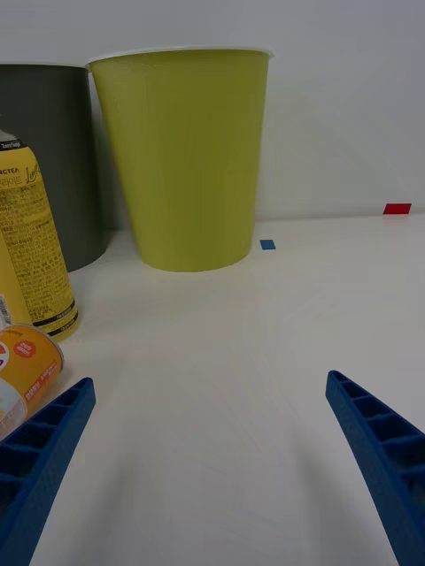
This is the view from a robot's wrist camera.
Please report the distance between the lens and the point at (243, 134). Depth: 369 millimetres.
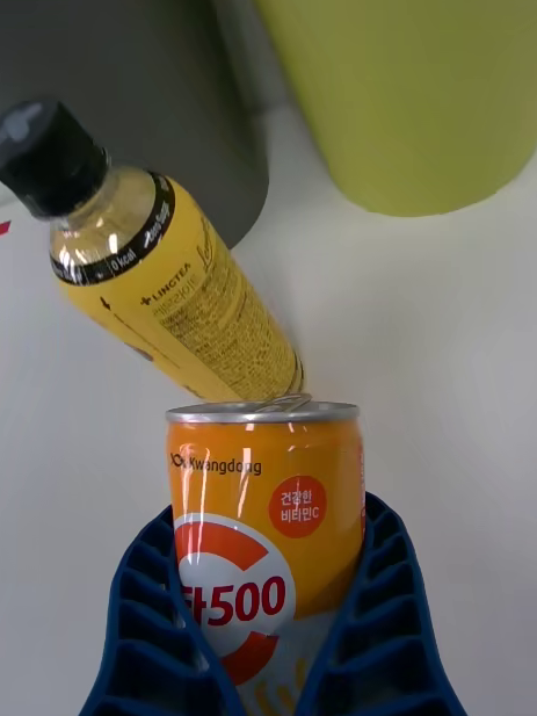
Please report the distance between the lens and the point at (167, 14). Depth: 231 millimetres.
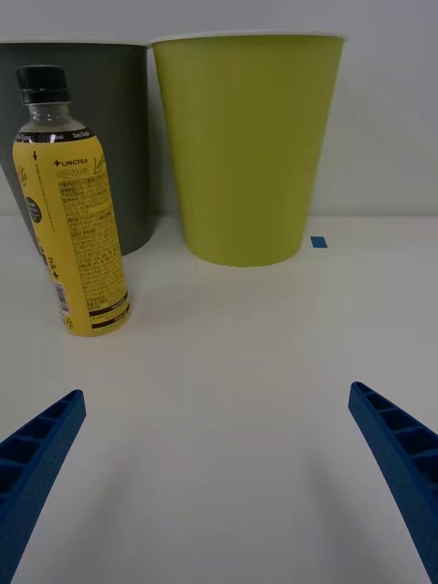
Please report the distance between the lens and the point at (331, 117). Depth: 501 millimetres.
